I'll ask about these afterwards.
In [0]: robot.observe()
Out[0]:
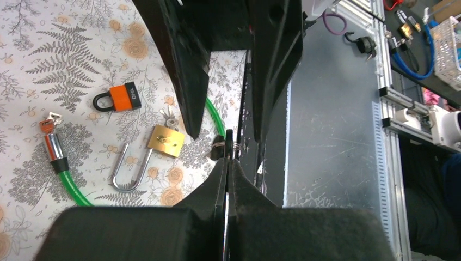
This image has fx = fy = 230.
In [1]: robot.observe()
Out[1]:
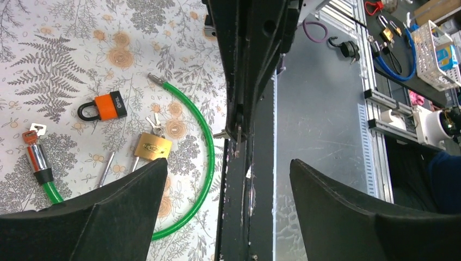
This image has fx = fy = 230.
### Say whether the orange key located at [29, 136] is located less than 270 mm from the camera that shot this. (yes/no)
no

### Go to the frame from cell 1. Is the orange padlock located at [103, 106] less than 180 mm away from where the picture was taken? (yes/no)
no

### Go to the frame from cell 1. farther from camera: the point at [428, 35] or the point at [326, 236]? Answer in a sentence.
The more distant is the point at [428, 35].

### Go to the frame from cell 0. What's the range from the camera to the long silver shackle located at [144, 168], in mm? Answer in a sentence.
That's 397 mm.

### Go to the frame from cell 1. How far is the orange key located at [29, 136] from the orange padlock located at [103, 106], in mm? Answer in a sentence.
They're about 111 mm apart.

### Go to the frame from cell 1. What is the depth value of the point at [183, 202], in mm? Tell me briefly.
Around 431 mm.

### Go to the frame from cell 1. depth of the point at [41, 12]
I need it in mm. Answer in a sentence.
I'd say 409 mm.

